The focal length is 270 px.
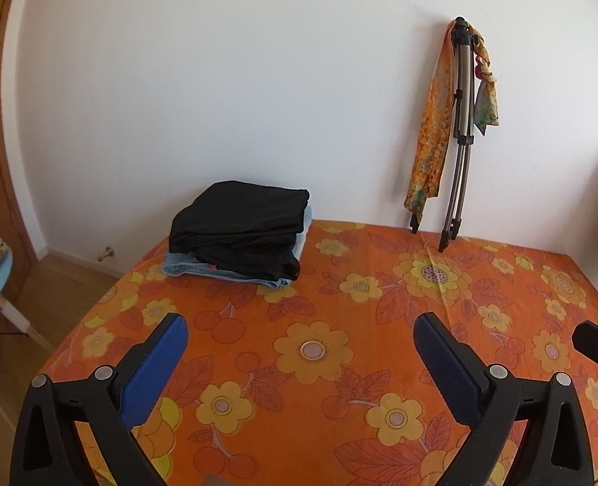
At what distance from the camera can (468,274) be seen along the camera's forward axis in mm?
455

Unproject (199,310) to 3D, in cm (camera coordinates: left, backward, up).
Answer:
(14.2, -36.0, -9.6)

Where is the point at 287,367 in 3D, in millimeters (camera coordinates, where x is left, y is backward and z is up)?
(14, -288, -143)

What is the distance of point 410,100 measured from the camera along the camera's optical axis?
0.470 meters

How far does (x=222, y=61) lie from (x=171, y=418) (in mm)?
625

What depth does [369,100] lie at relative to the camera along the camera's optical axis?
19.06 inches

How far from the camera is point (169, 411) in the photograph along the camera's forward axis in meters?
0.226

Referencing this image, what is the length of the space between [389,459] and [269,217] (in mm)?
401

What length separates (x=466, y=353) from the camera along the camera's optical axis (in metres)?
0.076

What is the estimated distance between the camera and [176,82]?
0.492 metres

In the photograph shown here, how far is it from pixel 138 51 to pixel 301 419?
0.785 metres

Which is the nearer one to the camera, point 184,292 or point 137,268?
point 184,292

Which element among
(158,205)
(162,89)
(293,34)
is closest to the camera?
(293,34)

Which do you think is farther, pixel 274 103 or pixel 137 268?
pixel 274 103

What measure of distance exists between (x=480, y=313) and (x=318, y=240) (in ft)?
1.123

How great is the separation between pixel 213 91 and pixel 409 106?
0.422m

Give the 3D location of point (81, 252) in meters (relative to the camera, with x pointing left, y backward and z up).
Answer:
(0.854, -0.805, -0.043)

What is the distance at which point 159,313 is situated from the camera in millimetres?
347

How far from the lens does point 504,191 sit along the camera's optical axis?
0.519m

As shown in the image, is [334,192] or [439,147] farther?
[334,192]

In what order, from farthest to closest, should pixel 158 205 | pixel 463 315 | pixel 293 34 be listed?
1. pixel 158 205
2. pixel 293 34
3. pixel 463 315

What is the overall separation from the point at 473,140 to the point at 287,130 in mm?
404

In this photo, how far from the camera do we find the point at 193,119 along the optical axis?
1.764ft
